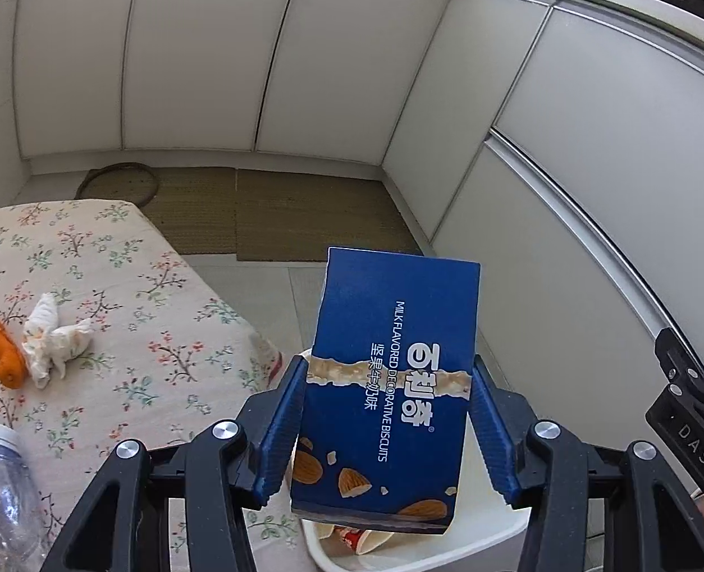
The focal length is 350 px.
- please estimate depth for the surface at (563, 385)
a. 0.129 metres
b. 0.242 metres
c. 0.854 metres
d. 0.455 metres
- d
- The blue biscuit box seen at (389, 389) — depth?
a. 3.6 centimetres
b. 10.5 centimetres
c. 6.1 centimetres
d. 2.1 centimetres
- b
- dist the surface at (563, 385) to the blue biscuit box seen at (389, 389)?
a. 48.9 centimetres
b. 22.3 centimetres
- a
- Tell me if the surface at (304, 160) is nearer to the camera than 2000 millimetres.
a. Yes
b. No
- a
